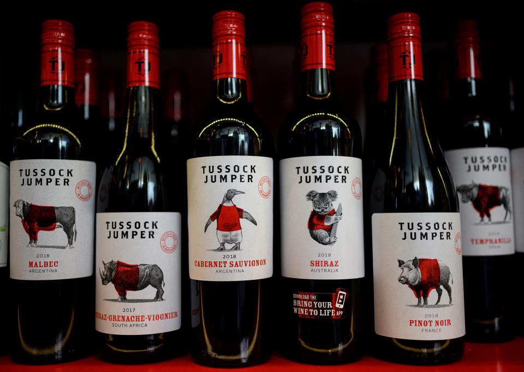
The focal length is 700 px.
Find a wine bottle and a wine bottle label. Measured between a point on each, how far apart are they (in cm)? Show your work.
Wine bottle: at (231, 212), depth: about 59.2 cm
Wine bottle label: at (418, 275), depth: about 59.4 cm
Gap across the image: about 16.7 cm
Depth gap = 59.4 - 59.2 = 0.2 cm
Distance = sqrt(gap across the image^2 + depth gap^2) = sqrt(16.7^2 + 0.2^2) = 16.7 cm
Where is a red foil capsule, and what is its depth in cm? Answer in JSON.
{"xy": [404, 47], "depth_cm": 62.7}
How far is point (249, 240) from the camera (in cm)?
59.4
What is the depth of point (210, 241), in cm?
59.4
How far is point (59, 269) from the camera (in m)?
0.612
